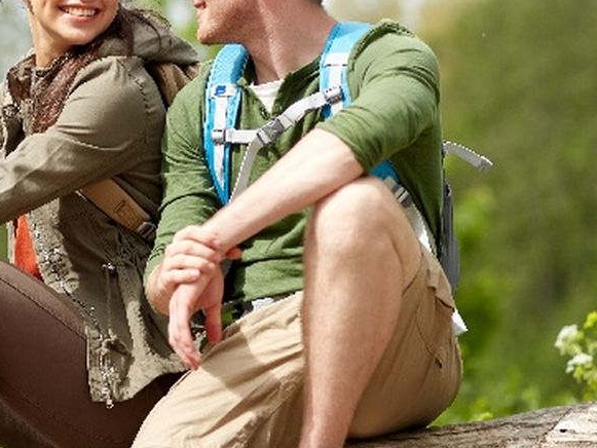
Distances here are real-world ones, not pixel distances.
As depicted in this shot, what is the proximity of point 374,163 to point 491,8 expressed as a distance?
33953 millimetres

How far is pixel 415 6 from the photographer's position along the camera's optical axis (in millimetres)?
37810

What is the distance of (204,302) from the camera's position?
12.0 feet

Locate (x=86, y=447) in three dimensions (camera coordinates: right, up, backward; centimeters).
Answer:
(-56, -59, -426)

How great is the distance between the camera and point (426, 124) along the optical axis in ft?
12.0

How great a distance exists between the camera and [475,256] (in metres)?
33.3

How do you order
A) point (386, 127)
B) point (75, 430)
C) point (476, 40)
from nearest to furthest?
1. point (386, 127)
2. point (75, 430)
3. point (476, 40)

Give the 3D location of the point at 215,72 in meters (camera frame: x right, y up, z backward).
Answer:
(-0.21, 0.38, -3.99)

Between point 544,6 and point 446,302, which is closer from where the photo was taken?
point 446,302

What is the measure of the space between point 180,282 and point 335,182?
41 cm

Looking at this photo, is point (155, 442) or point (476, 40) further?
point (476, 40)

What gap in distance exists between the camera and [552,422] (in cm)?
394

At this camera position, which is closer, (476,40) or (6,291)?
(6,291)

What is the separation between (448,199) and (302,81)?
510 mm

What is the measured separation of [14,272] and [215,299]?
2.04 ft

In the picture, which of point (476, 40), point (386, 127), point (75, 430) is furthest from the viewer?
point (476, 40)

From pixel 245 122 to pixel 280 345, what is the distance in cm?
59

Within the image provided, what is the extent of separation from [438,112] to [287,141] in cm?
37

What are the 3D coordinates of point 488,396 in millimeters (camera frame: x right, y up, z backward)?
(877, -796, -7540)

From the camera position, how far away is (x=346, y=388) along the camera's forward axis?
3.55 meters

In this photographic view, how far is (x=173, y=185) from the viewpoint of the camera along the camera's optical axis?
13.1 feet

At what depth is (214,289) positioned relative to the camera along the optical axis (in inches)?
143

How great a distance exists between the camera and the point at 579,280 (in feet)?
114
